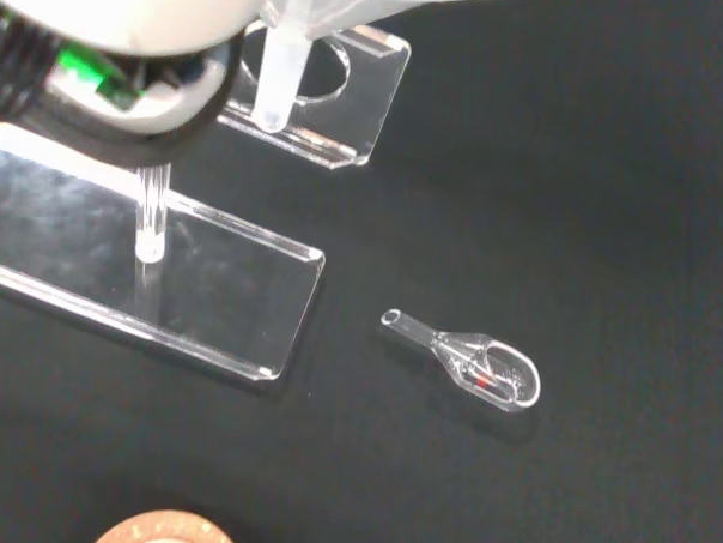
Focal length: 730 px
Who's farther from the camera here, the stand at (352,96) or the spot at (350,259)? The spot at (350,259).
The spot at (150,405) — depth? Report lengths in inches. 16in.
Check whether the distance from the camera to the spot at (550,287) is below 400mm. No.
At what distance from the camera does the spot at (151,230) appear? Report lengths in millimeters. 418mm.
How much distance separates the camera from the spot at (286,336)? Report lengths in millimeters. 440mm.
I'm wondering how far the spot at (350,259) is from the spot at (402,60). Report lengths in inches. 7in.
